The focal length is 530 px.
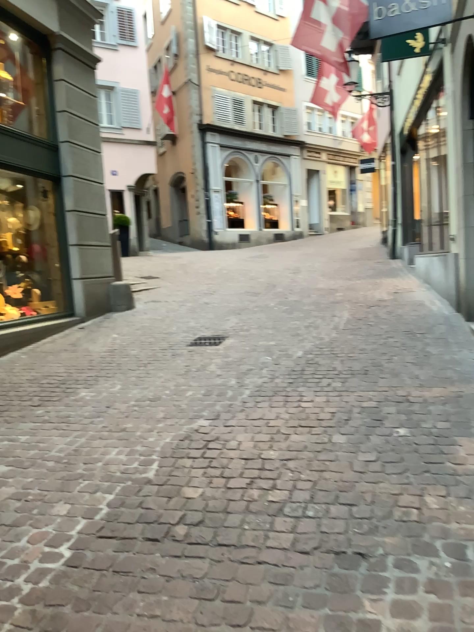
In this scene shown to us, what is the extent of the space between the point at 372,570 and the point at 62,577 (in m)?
1.14

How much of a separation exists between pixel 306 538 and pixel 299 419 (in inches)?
48.0

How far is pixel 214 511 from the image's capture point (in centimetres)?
232

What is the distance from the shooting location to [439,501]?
220 centimetres

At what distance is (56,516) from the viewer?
7.91ft

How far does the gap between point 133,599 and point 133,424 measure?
5.46 feet

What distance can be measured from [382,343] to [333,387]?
4.05ft

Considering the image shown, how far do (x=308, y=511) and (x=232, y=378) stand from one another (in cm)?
206

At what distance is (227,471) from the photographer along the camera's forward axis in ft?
8.74

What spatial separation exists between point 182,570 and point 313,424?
1.39 meters

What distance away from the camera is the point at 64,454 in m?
3.08

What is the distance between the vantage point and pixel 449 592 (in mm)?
1686

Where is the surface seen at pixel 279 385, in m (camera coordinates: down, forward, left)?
(0.57, 3.96, -0.32)

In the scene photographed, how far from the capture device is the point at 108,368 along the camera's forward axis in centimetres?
489

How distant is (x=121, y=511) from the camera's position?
239cm

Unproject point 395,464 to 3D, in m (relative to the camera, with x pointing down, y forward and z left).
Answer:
(0.75, 2.56, -0.77)

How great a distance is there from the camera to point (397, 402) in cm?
336

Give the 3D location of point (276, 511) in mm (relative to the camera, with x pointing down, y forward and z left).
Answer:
(862, 2264, -173)
